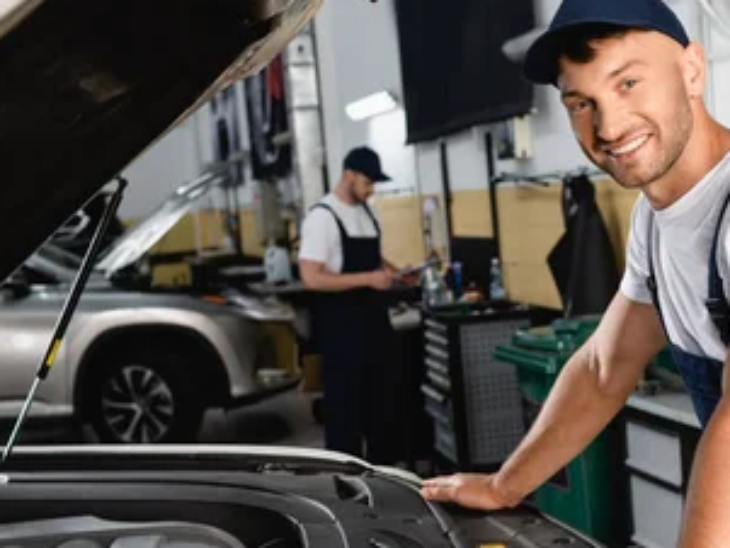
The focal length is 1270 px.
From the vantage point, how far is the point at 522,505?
6.53 feet

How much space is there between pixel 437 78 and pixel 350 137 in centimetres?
316

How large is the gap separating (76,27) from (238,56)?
1.07 feet

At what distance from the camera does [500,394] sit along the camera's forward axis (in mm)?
5518

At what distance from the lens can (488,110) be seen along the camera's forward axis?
6.07m

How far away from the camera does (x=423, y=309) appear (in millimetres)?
6157

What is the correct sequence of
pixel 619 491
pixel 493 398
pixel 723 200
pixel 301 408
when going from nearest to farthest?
1. pixel 723 200
2. pixel 619 491
3. pixel 493 398
4. pixel 301 408

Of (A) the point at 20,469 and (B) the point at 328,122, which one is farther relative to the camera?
(B) the point at 328,122

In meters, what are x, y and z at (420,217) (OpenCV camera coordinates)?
(0.36, -0.37, 8.16)

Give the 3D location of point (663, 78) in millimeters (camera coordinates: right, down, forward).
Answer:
(383, -251, 1616)

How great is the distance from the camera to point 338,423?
590 centimetres

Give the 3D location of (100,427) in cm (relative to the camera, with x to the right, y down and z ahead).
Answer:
(-140, 82, 683)

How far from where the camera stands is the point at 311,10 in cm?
159

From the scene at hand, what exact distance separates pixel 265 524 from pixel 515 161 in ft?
14.4

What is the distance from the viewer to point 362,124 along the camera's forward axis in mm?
9749

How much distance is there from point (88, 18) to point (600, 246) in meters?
3.90

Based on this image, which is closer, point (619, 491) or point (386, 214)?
point (619, 491)

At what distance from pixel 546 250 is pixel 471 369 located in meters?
0.75

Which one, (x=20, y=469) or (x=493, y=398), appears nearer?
(x=20, y=469)

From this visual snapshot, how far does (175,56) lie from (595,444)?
9.52ft

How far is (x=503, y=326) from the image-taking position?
18.2 feet

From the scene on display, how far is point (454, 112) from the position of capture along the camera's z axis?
6.59 meters

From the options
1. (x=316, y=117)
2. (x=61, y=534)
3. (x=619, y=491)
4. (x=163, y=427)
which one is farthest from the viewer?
(x=316, y=117)
